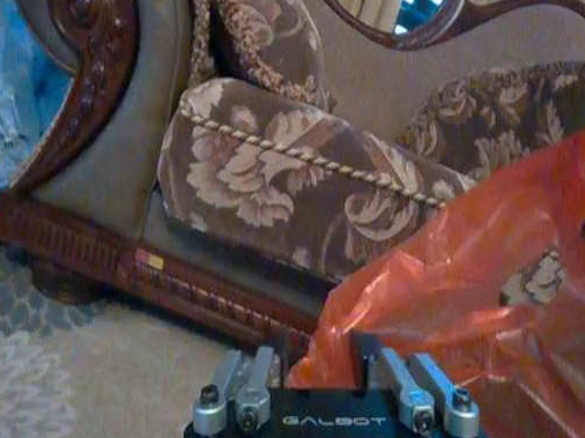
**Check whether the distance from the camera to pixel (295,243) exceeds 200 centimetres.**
no

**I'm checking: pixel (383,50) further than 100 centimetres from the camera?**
yes

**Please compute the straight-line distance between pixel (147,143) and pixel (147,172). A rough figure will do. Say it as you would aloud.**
four centimetres

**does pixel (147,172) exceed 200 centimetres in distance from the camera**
no

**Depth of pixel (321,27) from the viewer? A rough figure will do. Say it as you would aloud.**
one hundred forty-eight centimetres

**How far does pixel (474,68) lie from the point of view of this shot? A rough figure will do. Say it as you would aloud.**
one hundred fifty-one centimetres

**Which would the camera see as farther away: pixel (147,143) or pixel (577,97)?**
pixel (577,97)

